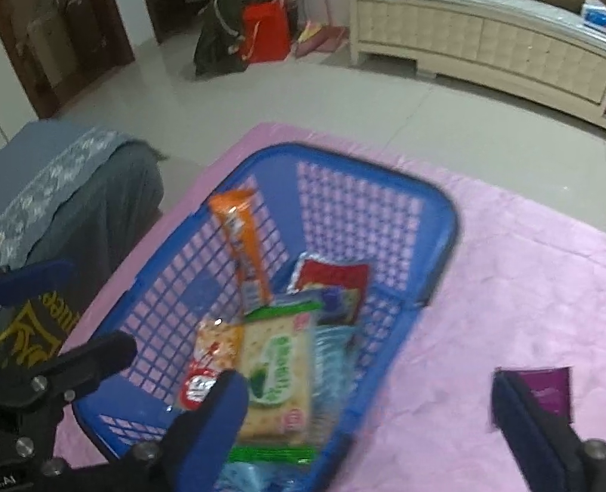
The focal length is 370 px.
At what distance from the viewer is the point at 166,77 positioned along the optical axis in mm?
1966

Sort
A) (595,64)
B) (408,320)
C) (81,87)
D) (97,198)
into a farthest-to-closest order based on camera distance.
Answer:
(81,87)
(595,64)
(97,198)
(408,320)

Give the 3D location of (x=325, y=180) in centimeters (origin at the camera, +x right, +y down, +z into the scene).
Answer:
(1.8, -5.4, 29.9)

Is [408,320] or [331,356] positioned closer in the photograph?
[408,320]

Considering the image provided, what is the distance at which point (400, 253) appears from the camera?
301mm

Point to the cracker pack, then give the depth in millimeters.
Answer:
(275,372), 242 millimeters

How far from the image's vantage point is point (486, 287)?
1.073 ft

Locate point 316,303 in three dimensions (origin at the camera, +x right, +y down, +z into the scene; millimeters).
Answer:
(10, 47, 297)

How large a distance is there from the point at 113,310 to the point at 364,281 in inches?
8.38

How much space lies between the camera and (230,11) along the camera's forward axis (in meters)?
1.533

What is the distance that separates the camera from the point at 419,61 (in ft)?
4.559

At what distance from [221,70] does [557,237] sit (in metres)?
1.830

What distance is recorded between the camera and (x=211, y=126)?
4.800ft

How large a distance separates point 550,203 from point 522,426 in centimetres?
111.5

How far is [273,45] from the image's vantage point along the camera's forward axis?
1710 millimetres

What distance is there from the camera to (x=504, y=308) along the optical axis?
309 mm

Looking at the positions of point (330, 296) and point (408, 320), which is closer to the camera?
point (408, 320)

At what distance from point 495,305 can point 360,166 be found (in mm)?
189
